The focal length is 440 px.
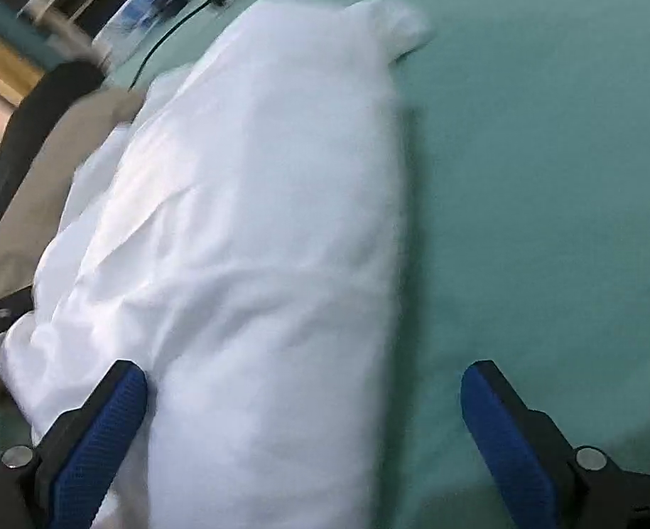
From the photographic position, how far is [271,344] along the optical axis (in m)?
0.100

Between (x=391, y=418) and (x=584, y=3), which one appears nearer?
(x=391, y=418)

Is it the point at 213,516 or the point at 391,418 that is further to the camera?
the point at 391,418

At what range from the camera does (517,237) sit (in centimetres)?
11.2

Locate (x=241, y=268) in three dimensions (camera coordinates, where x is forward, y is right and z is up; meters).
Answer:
(0.106, -0.021, -0.001)

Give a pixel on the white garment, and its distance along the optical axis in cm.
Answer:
(235,276), 10.6 cm

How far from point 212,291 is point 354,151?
0.189 ft

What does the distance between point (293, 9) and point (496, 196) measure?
0.116 meters

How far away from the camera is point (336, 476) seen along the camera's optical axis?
9.1 cm

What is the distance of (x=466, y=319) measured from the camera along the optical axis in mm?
110

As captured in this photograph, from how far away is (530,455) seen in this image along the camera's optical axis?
69 mm

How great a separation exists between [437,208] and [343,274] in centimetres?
4.3

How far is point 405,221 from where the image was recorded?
0.125 meters

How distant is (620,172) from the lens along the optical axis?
0.326 feet

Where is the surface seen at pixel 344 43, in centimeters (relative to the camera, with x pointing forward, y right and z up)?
(15.3, 0.8, 8.5)

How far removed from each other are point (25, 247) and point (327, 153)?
0.967 ft

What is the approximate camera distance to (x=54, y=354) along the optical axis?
0.135 metres

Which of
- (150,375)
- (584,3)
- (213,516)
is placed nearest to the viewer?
(213,516)
